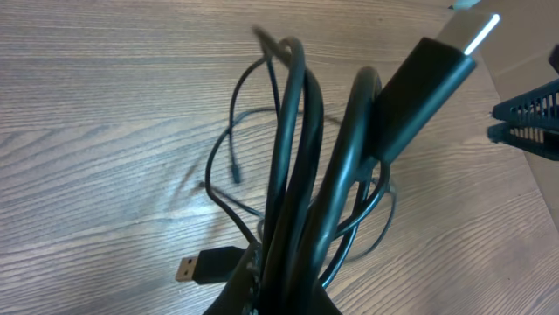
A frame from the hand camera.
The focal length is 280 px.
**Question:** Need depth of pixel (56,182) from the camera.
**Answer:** 305 millimeters.

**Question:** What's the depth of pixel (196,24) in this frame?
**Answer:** 435 millimeters.

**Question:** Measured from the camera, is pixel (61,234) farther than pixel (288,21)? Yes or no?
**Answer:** No.

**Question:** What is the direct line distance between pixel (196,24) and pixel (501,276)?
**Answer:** 758 millimeters.

